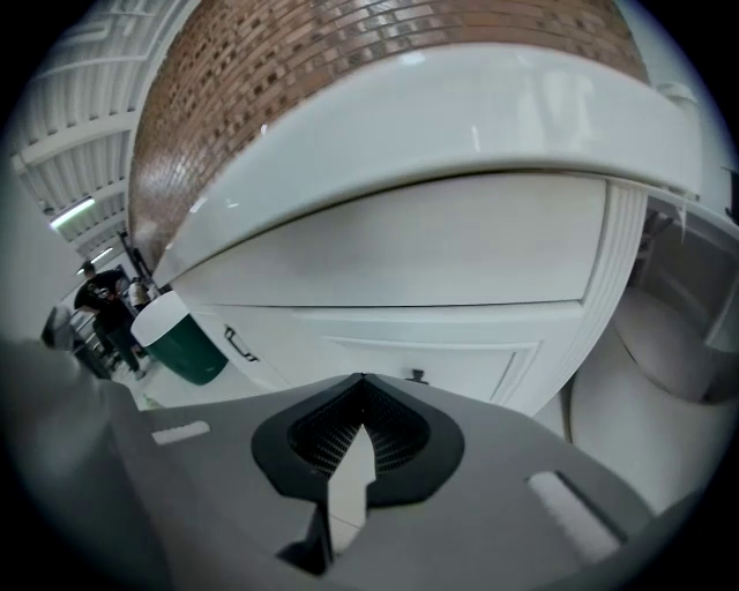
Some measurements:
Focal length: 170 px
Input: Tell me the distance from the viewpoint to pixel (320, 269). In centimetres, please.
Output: 18.1 cm.
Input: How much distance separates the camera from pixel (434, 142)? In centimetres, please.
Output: 7.1 cm.
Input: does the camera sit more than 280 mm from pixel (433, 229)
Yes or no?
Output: No
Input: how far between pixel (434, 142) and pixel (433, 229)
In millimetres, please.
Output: About 65 mm, straight-line.
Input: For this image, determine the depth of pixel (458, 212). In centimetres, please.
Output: 11.4 cm from the camera.
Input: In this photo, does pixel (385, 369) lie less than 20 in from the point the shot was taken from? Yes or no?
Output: Yes
